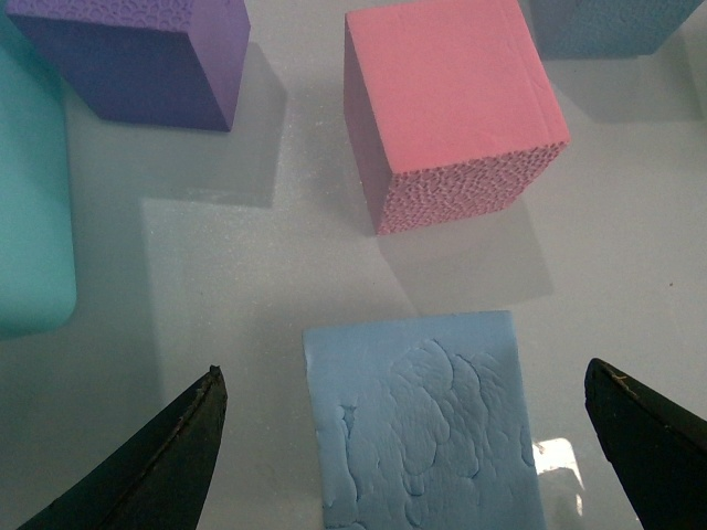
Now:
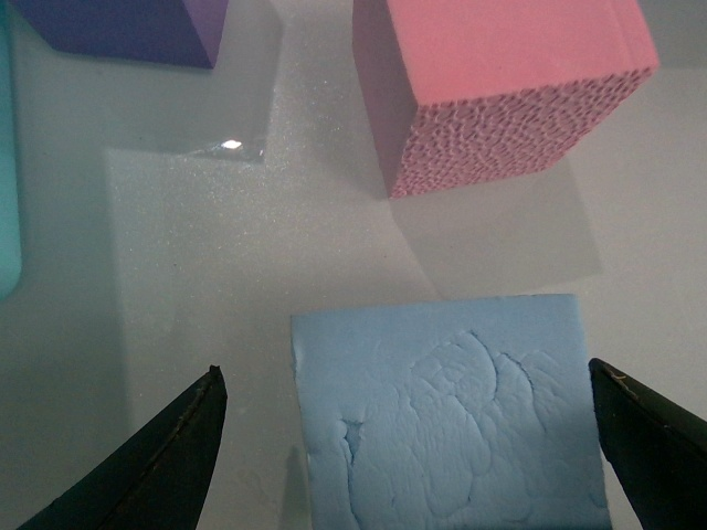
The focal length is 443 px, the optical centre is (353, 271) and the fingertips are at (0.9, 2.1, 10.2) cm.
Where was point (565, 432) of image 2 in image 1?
[503, 411]
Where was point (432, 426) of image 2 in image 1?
[406, 409]
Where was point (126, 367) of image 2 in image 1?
[161, 378]
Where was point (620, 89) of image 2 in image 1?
[546, 155]
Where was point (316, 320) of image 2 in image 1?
[321, 333]
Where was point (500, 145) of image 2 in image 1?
[461, 194]
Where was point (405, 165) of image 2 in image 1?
[387, 212]
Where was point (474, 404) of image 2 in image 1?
[436, 392]
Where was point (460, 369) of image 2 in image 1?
[426, 367]
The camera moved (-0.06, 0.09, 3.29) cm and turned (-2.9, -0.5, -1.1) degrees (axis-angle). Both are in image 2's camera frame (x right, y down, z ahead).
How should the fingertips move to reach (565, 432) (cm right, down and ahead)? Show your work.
Same point in image 1: (503, 411)
Lens distortion: small
Corrected for the turn = (503, 411) rotated by (2.9, 0.5, 1.1) degrees = (503, 390)
Parallax in x = 503 - 565 = -62 px
Pixels from centre = 503 - 353 = 150 px
Depth = (focal length * move right - pixels from centre * move ahead) / parallax = (443 * (-0.06) - 150 * 3.29) / (-62) = (-26.58 - 493.5) / (-62) = -520.08 / (-62) = 8.4 cm
Right of the camera = (x - centre x) * depth / focal length = (565 - 353) * 8.4 / 443 = 4.0 cm
Down from the camera = (y - centre y) * depth / focal length = (432 - 271) * 8.4 / 443 = 3.1 cm
From the fingertips = (right, down, depth) - fingertips = (4.0, 3.1, 8.4) - (0.9, 2.1, 10.2) = (3.1, 1.0, -1.8) cm
Would the fingertips close on that exact spot? maybe
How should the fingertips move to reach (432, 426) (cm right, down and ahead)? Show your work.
Same point in image 1: (406, 409)
Lens distortion: small
Corrected for the turn = (406, 409) rotated by (2.9, 0.5, 1.1) degrees = (407, 386)
Parallax in y = 386 - 426 = -40 px
Pixels from centre = 386 - 271 = 115 px
Depth = (focal length * move down - pixels from centre * move ahead) / parallax = (443 * 0.09 - 115 * 3.29) / (-40) = (39.87 - 378.35) / (-40) = -338.48 / (-40) = 8.5 cm
Right of the camera = (x - centre x) * depth / focal length = (432 - 353) * 8.5 / 443 = 1.5 cm
Down from the camera = (y - centre y) * depth / focal length = (426 - 271) * 8.5 / 443 = 3.0 cm
From the fingertips = (right, down, depth) - fingertips = (1.5, 3.0, 8.5) - (0.9, 2.1, 10.2) = (0.6, 0.9, -1.7) cm
Would the fingertips close on that exact spot? yes
